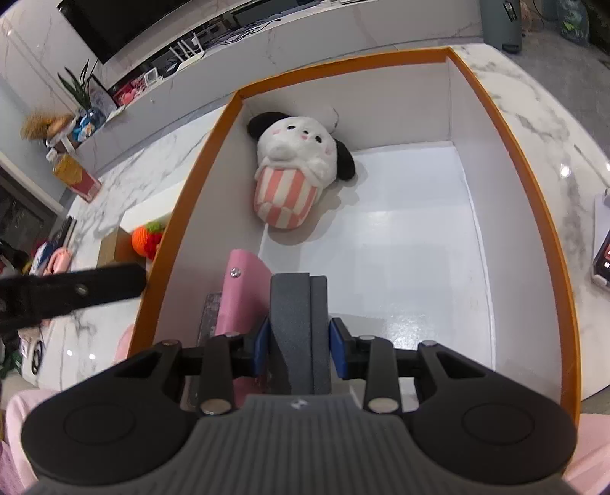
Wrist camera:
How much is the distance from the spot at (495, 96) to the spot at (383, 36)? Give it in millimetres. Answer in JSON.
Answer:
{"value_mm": 1385}
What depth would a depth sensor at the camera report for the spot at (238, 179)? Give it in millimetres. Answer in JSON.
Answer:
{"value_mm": 258}
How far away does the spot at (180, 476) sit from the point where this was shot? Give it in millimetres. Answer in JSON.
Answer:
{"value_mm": 34}
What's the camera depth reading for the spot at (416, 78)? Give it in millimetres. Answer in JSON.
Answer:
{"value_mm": 215}
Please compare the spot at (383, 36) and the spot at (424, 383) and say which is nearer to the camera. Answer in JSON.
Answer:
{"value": "spot at (424, 383)"}
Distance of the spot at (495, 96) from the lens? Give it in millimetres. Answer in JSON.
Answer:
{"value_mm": 285}
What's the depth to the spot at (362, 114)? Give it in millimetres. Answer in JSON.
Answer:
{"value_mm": 269}
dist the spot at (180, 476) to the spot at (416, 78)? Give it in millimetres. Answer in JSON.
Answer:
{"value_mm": 303}
